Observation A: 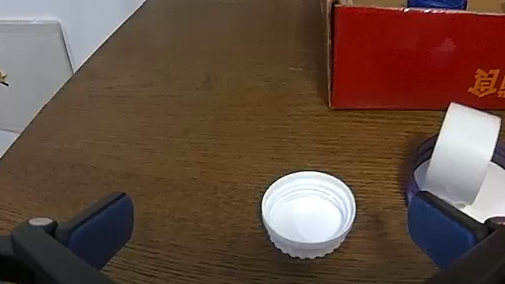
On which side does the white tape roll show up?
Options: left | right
right
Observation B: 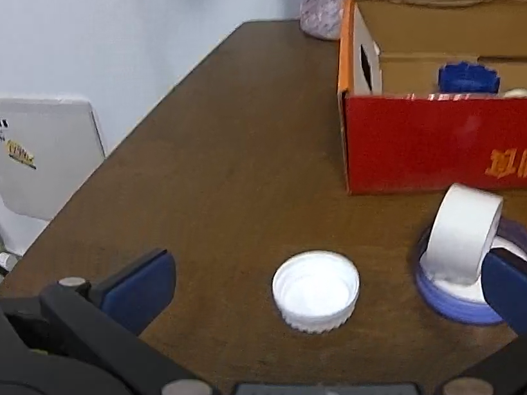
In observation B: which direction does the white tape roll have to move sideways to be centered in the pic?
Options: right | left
left
